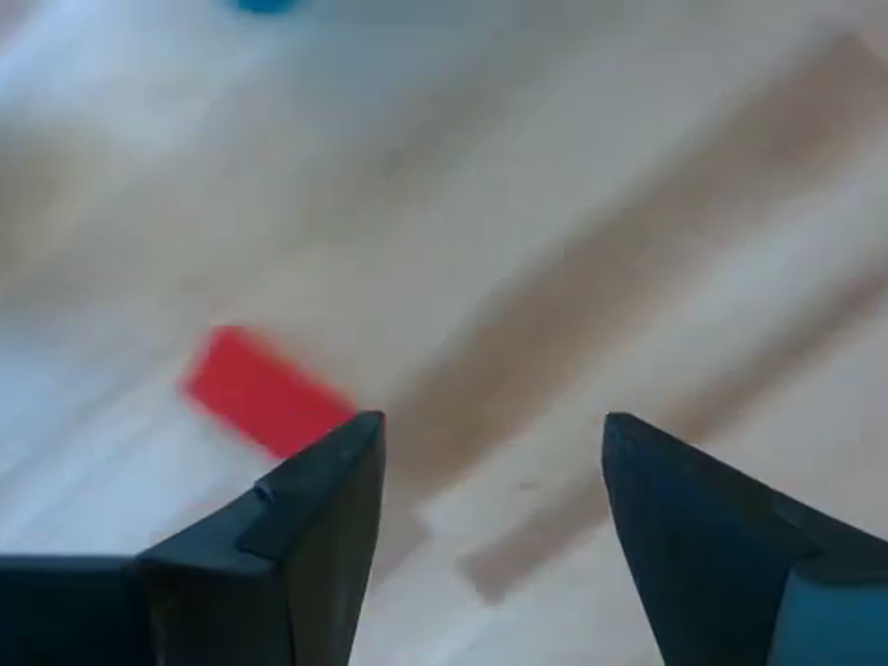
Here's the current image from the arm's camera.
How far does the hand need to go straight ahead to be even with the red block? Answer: ~12.0 cm
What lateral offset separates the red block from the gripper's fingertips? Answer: 8.8 cm to the left
